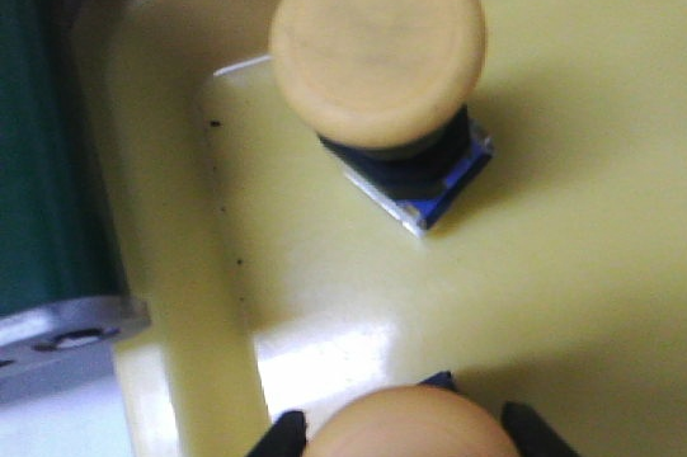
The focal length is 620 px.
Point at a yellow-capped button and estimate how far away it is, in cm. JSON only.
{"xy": [376, 71], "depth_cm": 10.7}
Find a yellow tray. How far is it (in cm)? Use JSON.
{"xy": [616, 281], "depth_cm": 17.3}
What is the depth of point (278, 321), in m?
0.181
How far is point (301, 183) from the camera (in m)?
0.186
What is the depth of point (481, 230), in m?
0.179
